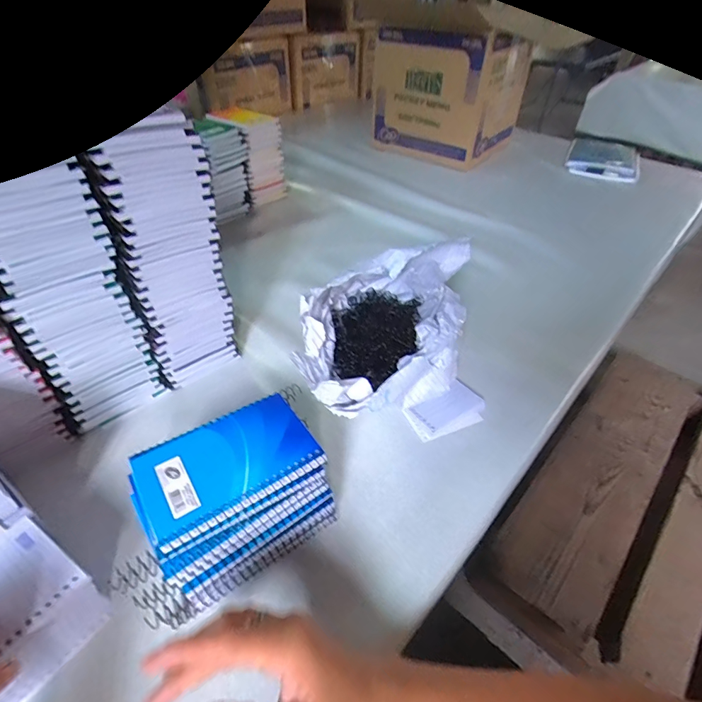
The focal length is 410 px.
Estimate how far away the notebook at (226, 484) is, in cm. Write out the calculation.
Edge pixels: (138, 512), (307, 428)
Real size ≈ 15.0 cm
Apparent size = √((307 − 138)² + (512 − 428)²) = 189 px
Depth = focal length × real size ÷ apparent size = 410 × 15.0 ÷ 189 = 32.5 cm
